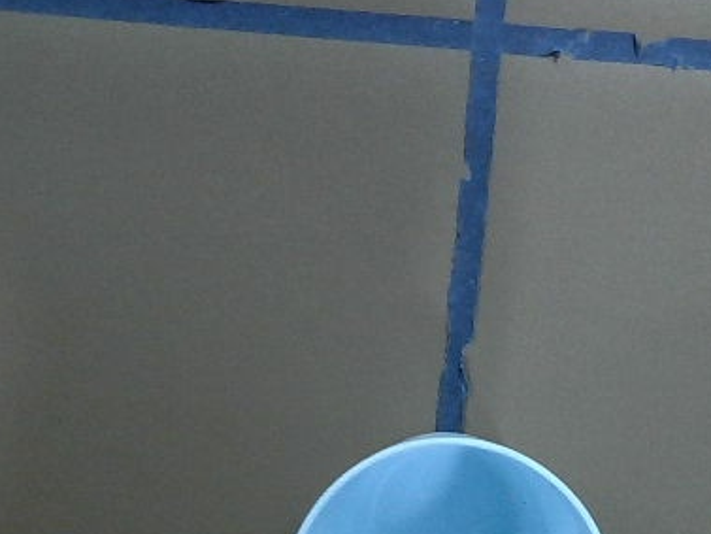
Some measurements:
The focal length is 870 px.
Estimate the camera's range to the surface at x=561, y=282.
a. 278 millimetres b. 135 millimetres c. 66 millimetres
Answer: a
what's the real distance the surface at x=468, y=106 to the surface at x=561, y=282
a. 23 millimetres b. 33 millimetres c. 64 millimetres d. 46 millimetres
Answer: c
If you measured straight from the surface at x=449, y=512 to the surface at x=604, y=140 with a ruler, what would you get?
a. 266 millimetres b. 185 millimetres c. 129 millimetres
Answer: c
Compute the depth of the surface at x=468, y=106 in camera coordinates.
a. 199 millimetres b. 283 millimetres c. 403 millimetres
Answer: b
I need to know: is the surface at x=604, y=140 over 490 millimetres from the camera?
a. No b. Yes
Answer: a
